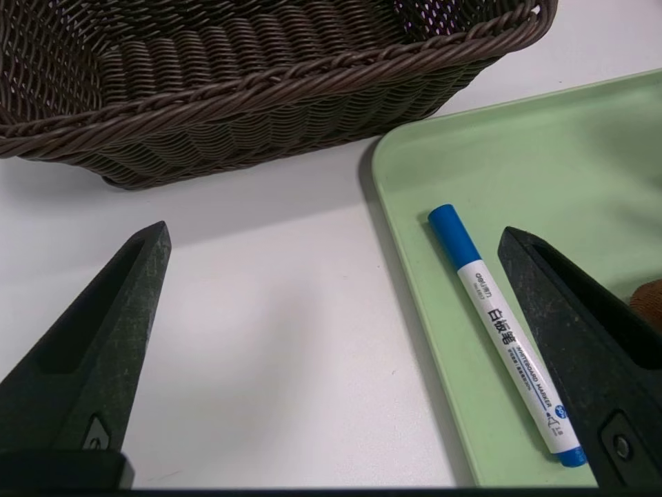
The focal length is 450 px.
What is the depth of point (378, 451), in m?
0.224
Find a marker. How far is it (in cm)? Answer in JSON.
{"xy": [500, 330], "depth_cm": 22.8}
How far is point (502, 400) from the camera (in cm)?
22.7
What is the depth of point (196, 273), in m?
0.273
